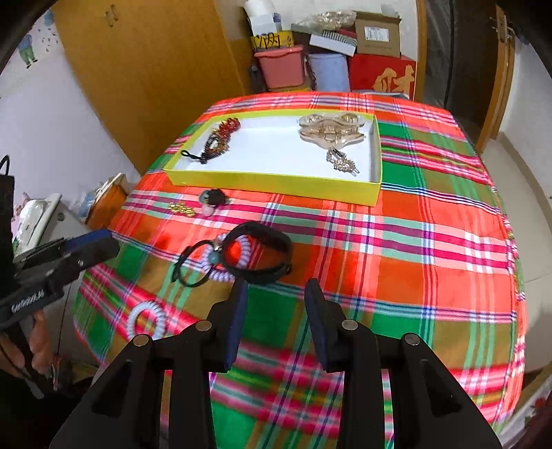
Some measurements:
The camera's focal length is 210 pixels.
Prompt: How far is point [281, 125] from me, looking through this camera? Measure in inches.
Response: 12.3in.

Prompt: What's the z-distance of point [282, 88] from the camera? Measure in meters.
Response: 0.851m.

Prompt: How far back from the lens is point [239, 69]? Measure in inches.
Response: 24.5in.

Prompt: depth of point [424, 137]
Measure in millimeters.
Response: 249mm.

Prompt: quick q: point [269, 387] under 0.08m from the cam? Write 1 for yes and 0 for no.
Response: 0

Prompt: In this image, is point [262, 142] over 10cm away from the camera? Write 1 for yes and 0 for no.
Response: 1

